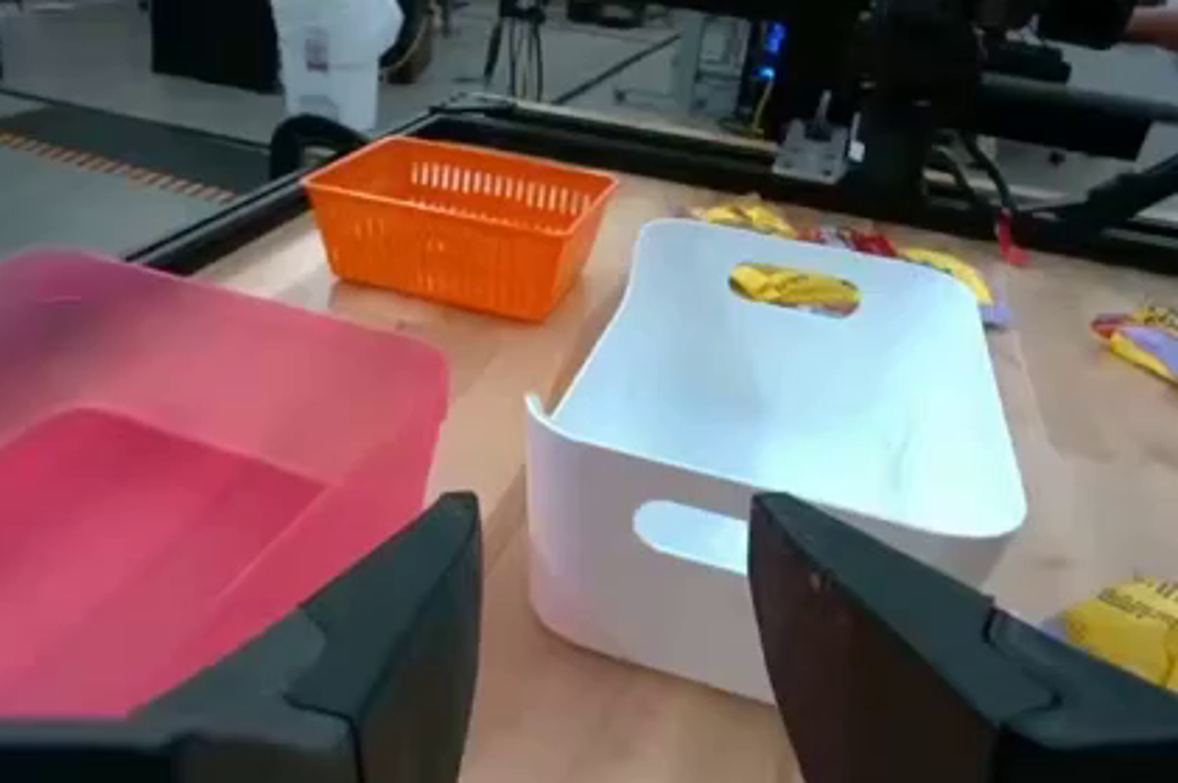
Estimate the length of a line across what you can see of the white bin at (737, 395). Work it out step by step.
Physical span ≈ 13.1 cm
Edge pixels: (531, 423), (1023, 517)
Span in the image = √((1023 − 531)² + (517 − 423)²) = 501 px
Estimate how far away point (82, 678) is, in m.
0.262
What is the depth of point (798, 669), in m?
0.090
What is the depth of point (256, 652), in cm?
6.7
